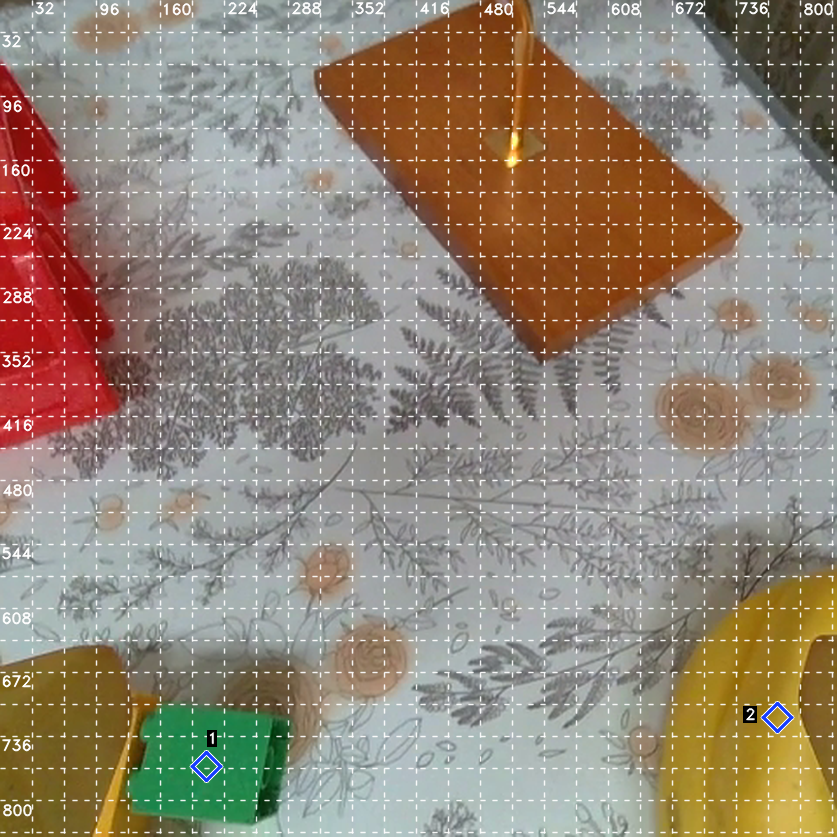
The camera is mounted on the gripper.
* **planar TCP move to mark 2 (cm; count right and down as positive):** 9.0, 8.7
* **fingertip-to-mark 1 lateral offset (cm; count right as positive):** -8.0
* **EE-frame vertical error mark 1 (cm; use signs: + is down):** 11.7
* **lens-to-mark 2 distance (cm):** 19.2
